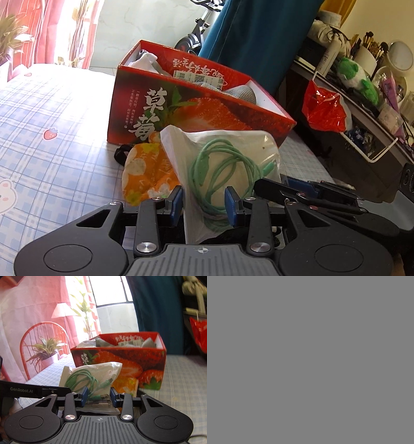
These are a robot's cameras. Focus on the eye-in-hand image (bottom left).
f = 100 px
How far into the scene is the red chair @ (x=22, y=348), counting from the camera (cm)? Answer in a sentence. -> The red chair @ (x=22, y=348) sits 43.7 centimeters from the camera.
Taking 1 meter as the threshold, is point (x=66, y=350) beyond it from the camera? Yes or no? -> no
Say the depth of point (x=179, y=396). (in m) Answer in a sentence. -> Seen from the camera, point (x=179, y=396) lies at a depth of 0.196 meters.
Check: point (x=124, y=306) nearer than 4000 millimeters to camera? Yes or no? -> yes
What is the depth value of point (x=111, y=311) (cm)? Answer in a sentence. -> The range from the camera to point (x=111, y=311) is 178.3 centimeters.
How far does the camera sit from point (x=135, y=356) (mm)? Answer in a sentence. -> From the lens, point (x=135, y=356) is about 234 millimeters away.
